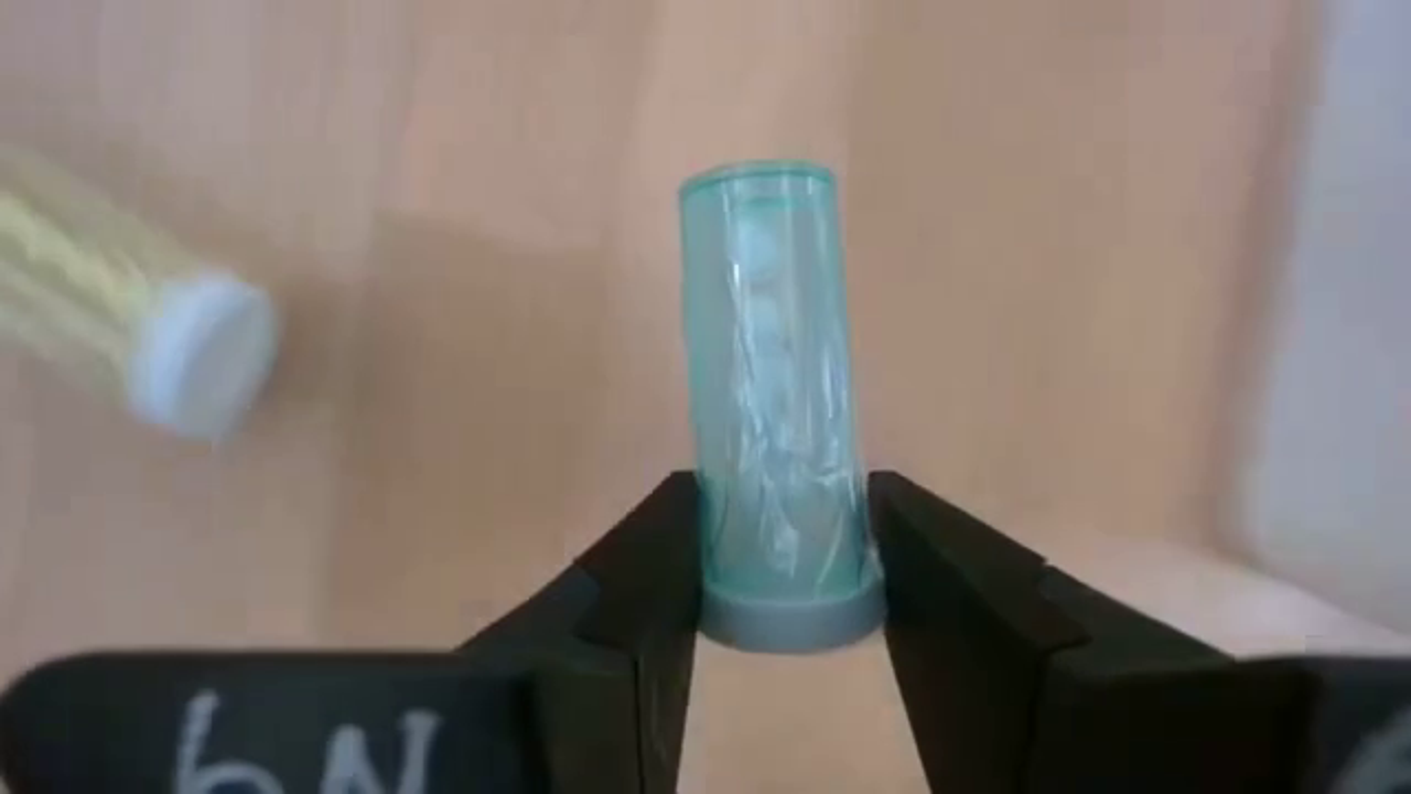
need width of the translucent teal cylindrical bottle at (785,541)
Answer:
2.3cm
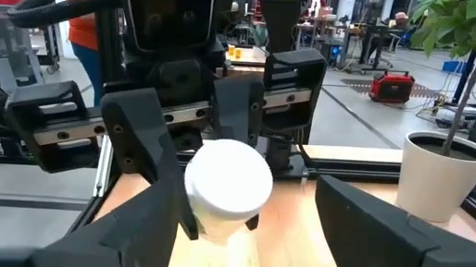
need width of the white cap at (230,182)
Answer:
2.6cm
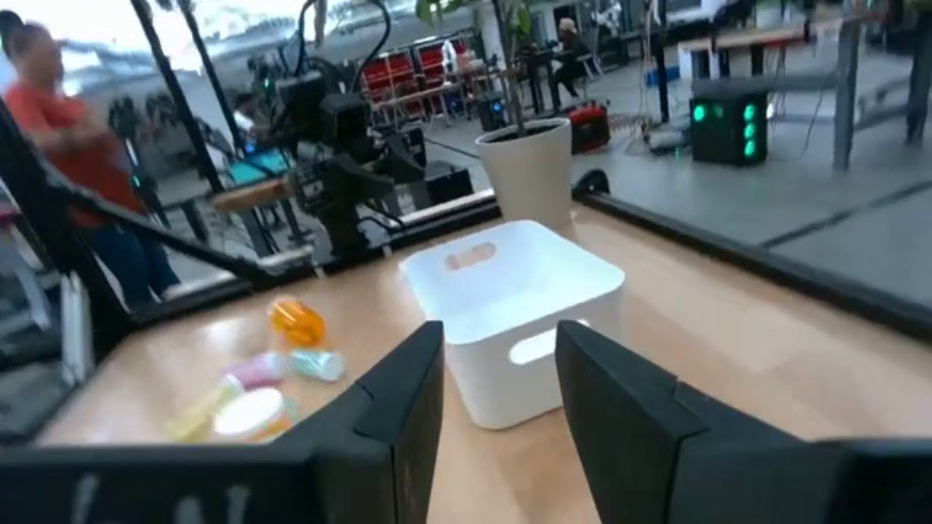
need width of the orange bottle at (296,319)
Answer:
3.9cm
